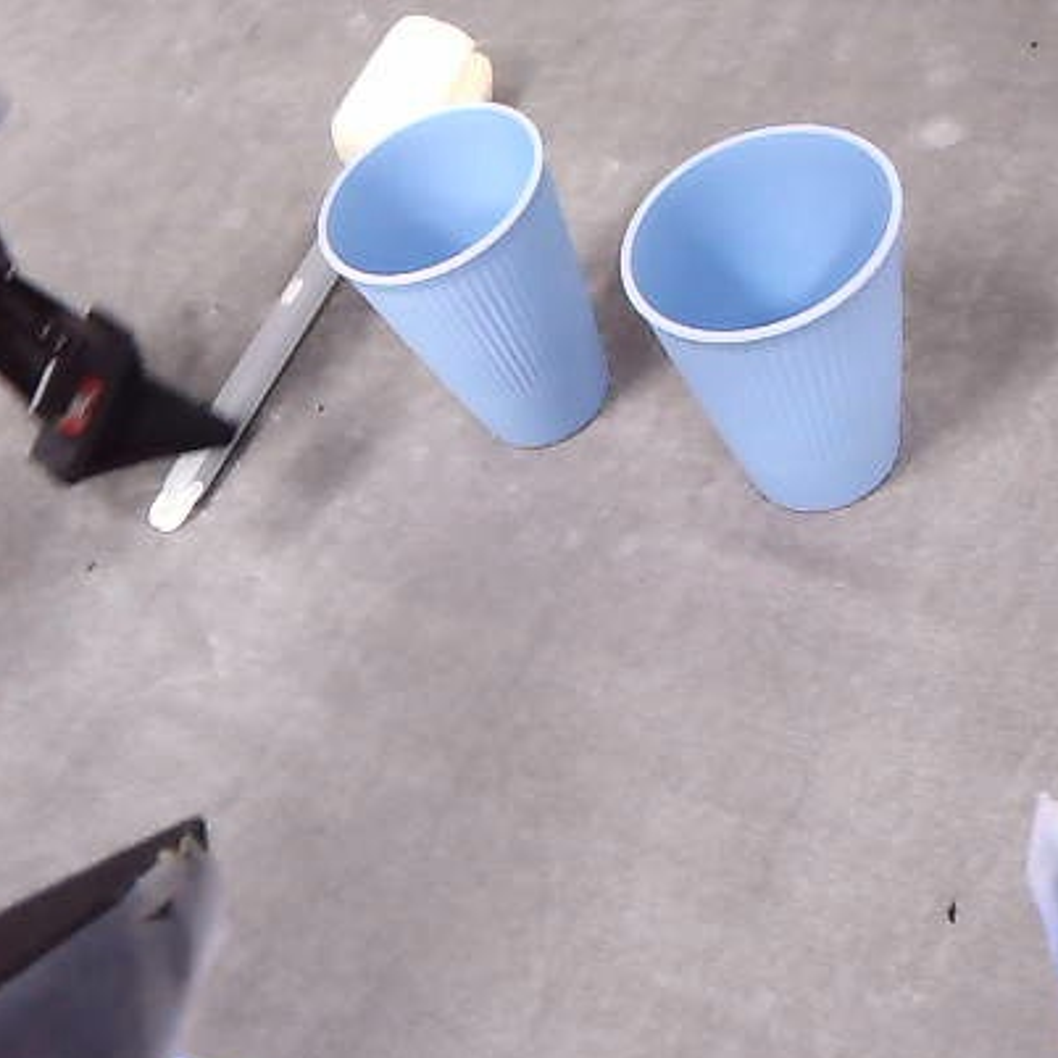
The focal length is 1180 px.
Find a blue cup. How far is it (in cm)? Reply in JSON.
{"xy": [761, 253], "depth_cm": 39.1}
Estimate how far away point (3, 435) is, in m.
0.585
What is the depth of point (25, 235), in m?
0.668
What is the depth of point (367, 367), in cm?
52.9
